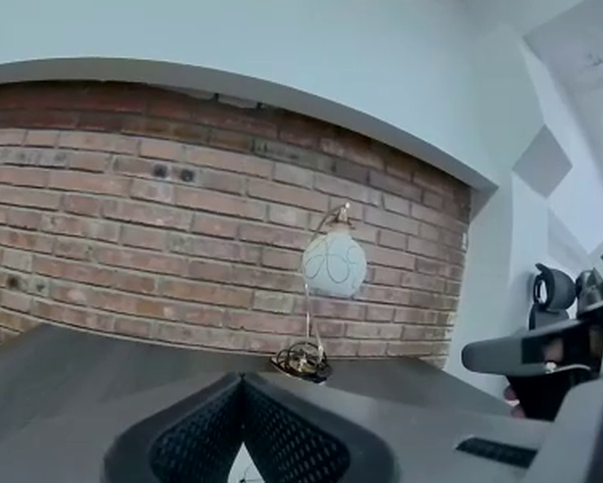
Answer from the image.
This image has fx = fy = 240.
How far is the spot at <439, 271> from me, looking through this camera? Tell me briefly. It's roughly 34.6 inches from the lens.
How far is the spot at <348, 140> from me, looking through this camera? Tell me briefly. It's roughly 28.8 inches from the lens.
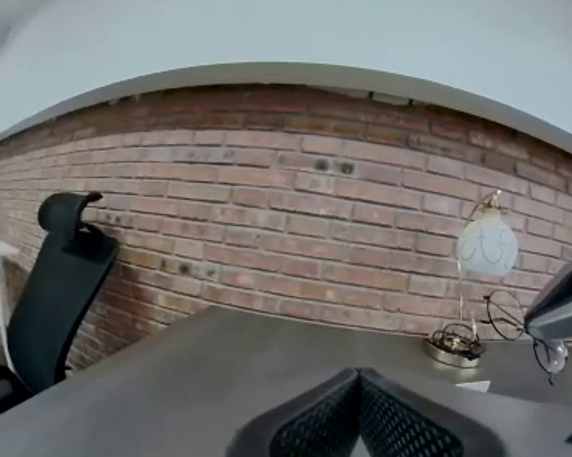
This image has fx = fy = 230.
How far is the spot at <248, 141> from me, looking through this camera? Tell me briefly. It's roughly 28.0 inches from the lens.
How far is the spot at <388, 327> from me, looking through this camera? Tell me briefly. It's roughly 22.3 inches from the lens.
